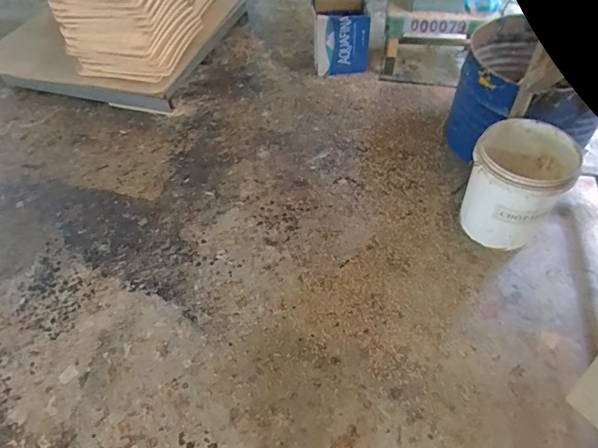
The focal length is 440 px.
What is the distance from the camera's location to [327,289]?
1508 millimetres

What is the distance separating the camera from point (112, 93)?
6.876 ft

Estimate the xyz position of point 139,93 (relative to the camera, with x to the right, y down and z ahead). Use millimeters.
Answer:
(-764, -626, 2090)

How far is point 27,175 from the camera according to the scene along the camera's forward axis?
6.148ft

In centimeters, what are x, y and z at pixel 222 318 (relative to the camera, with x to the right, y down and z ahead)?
(-25.4, 31.4, 145.0)

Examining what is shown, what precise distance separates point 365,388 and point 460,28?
68.81 inches

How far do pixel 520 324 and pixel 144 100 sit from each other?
1.910 m

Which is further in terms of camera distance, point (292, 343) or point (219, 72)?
point (219, 72)

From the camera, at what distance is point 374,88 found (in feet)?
7.430

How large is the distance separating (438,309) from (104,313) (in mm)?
1106

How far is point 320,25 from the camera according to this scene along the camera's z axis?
7.386ft

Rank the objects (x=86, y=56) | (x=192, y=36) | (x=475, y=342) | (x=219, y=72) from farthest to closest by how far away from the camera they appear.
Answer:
(x=219, y=72) > (x=192, y=36) > (x=86, y=56) > (x=475, y=342)

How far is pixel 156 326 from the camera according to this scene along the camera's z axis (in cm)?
142.9

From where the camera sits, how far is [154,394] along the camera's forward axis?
1.294 m

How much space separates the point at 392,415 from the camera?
1242 millimetres

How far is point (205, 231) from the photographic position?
66.28 inches

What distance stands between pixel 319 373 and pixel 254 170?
944 millimetres

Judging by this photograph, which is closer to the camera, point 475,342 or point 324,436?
point 324,436

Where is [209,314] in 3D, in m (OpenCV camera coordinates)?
(-0.298, 0.302, 1.457)

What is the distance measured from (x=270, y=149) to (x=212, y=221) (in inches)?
19.32

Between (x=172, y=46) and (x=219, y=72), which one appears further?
(x=219, y=72)

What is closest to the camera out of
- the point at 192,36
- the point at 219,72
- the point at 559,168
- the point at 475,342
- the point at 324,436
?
the point at 324,436

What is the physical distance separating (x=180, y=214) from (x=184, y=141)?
0.469 m
